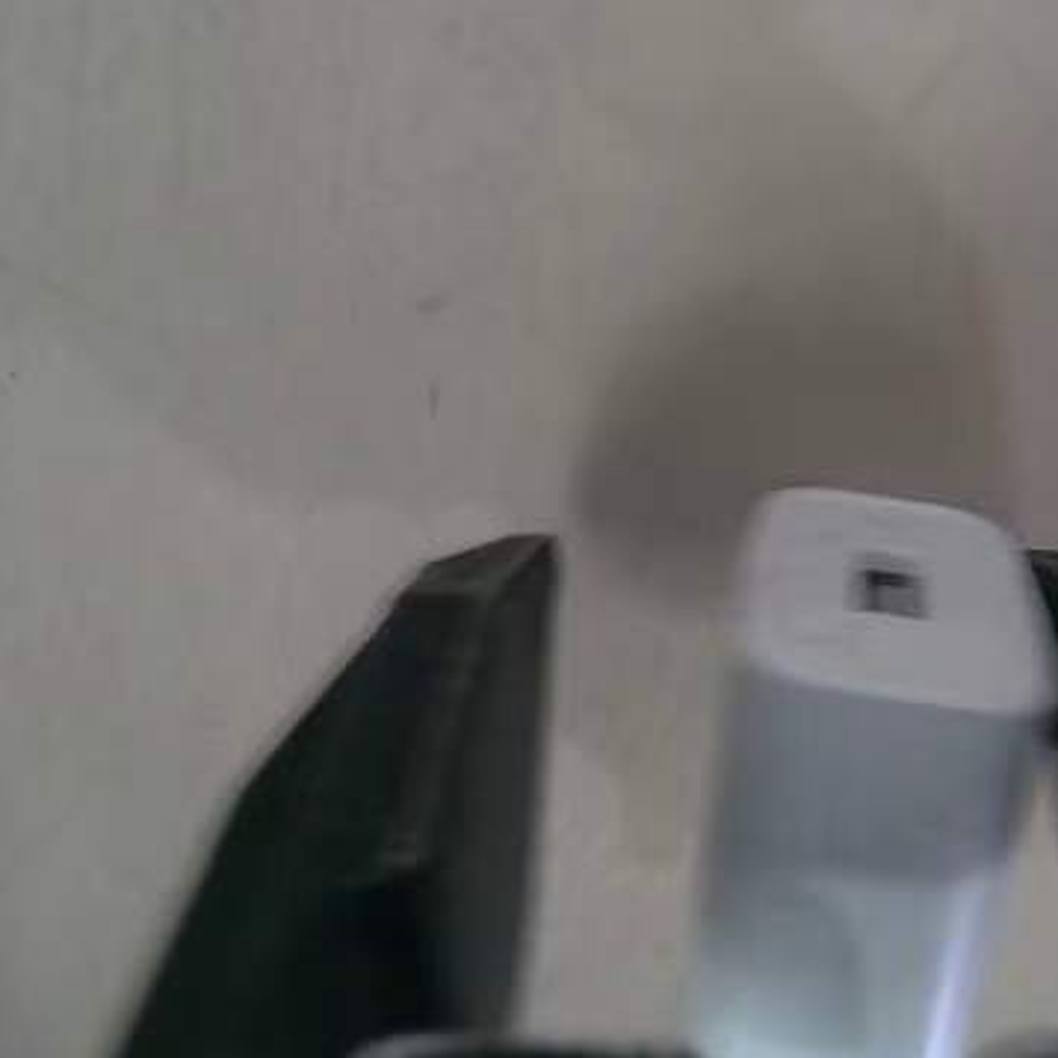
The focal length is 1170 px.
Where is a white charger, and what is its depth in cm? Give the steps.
Position in the image: (876, 766)
Opposite edges: (713, 805), (1012, 841)
Apparent size = √((1012 − 713)² + (841 − 805)²) = 301 px
Actual size ≈ 2.2 cm
Depth = focal length × actual size / apparent size = 1170 × 2.2 / 301 = 8.6 cm
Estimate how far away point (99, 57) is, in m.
0.111
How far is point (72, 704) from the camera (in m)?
0.139
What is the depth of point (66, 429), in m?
0.125
